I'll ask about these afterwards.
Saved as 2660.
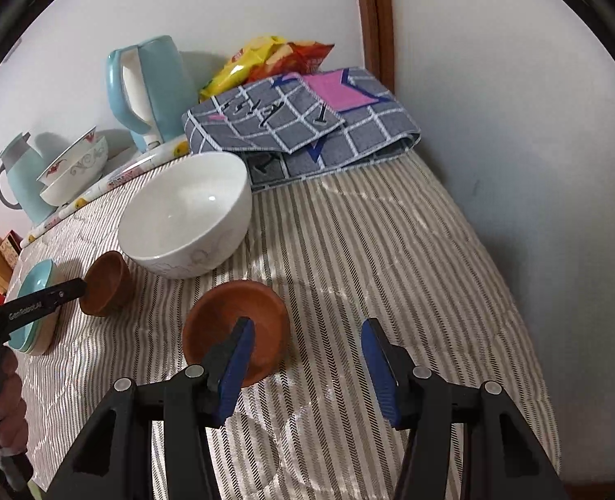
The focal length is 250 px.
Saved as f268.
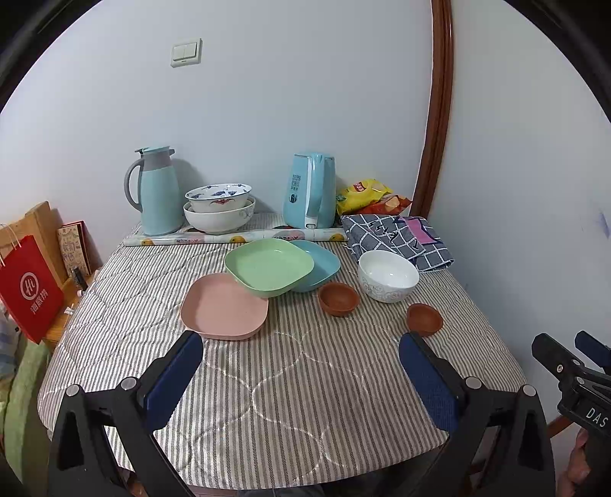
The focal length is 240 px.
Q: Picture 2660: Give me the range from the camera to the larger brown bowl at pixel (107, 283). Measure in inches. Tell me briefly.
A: The camera is 7.9 inches from the larger brown bowl at pixel (107, 283).
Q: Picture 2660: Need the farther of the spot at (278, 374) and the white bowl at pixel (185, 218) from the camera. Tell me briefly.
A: The white bowl at pixel (185, 218) sits farther back.
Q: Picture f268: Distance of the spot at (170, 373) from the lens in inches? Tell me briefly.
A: Around 2.9 inches.
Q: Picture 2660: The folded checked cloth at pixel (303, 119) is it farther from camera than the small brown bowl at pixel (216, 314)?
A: yes
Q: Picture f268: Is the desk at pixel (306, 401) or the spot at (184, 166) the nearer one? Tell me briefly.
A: The desk at pixel (306, 401) is in front.
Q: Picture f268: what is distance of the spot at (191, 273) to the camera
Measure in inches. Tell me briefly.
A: The depth is 17.9 inches.
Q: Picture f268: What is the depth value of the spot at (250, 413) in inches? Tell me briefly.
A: 9.7 inches, roughly.
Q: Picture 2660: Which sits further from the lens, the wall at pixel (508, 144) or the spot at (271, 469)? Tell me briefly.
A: The more distant is the wall at pixel (508, 144).
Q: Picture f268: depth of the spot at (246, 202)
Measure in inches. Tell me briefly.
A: Looks like 24.0 inches.
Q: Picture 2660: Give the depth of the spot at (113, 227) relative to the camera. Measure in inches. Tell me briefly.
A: 10.7 inches.
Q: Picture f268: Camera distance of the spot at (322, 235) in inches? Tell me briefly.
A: Approximately 22.9 inches.
